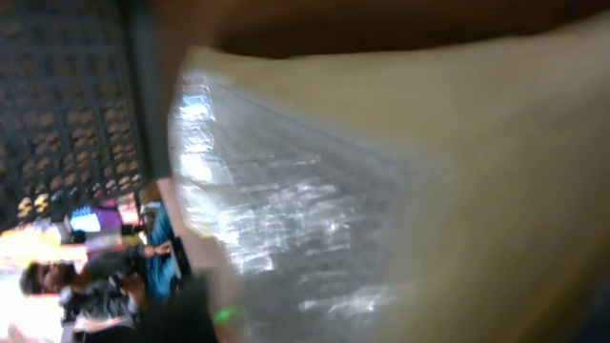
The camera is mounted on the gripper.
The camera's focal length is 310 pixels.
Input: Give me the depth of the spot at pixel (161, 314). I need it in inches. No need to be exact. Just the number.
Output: 3
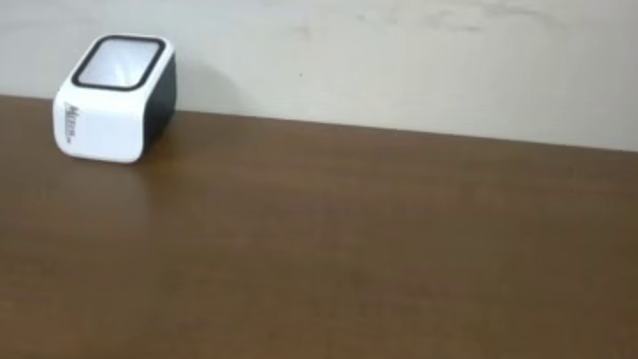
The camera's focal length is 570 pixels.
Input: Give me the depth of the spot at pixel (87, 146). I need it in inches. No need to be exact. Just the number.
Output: 21
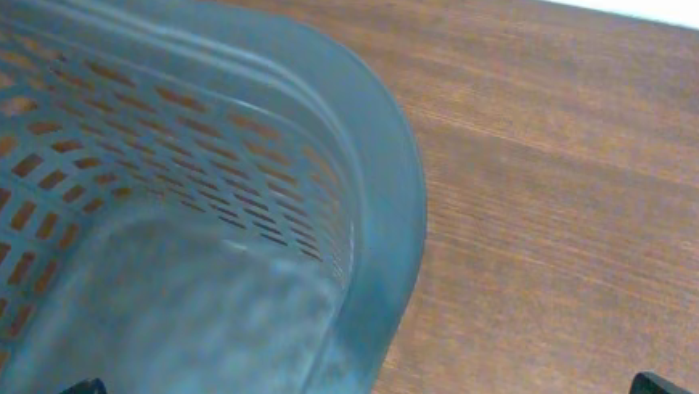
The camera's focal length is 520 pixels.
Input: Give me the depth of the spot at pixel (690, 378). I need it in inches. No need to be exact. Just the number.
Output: 15
